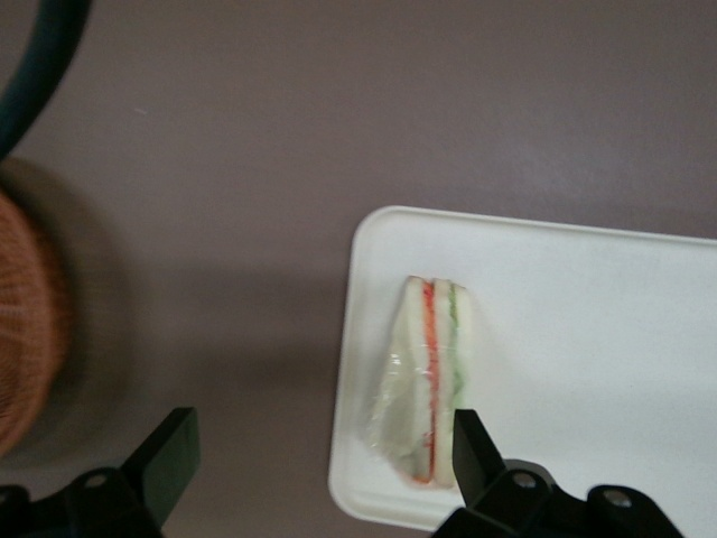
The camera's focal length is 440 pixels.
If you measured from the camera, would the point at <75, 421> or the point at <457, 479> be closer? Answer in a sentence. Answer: The point at <457, 479> is closer to the camera.
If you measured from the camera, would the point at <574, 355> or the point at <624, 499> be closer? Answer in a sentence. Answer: The point at <624, 499> is closer to the camera.
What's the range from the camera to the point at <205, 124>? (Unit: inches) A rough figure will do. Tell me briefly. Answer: Maybe 14 inches.
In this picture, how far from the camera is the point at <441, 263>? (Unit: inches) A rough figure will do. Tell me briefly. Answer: Close to 14 inches.
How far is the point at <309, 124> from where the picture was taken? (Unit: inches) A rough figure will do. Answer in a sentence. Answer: It's 14 inches away.
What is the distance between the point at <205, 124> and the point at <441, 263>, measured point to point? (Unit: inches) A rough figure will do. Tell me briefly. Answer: Somewhere around 9 inches.
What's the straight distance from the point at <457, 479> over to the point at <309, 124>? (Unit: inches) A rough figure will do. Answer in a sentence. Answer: It comes to 11 inches.
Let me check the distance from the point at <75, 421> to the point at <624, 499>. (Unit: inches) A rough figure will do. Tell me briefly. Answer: approx 18 inches
